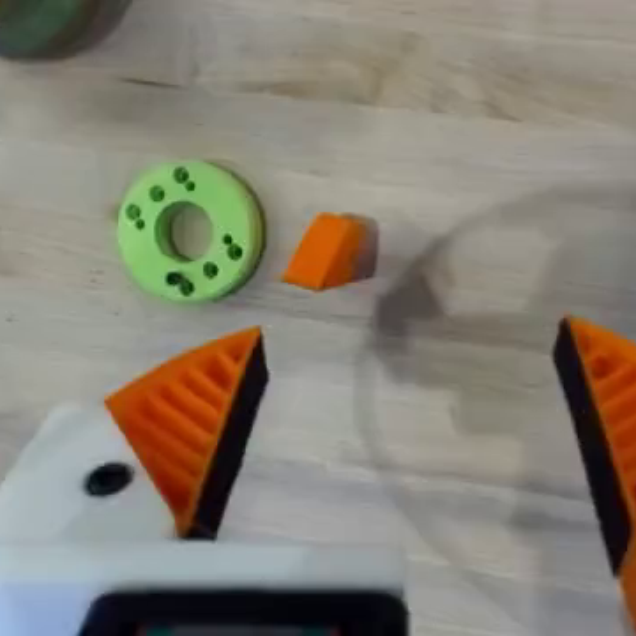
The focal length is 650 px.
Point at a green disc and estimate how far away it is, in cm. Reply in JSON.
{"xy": [181, 280], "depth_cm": 40.6}
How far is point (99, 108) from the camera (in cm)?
42.1
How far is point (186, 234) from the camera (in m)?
0.418
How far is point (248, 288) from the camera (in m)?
0.418
